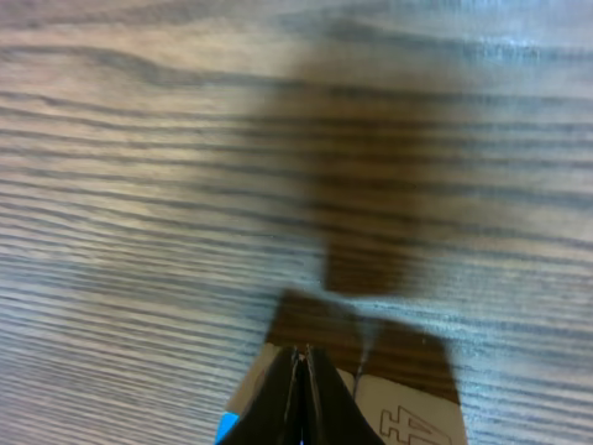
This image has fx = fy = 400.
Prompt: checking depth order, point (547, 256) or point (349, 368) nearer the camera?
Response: point (547, 256)

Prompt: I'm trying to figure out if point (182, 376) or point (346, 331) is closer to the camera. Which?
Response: point (346, 331)

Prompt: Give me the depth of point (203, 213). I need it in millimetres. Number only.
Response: 117

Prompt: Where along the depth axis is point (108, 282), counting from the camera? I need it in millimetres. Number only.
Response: 133

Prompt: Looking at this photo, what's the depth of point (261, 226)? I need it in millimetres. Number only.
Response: 113

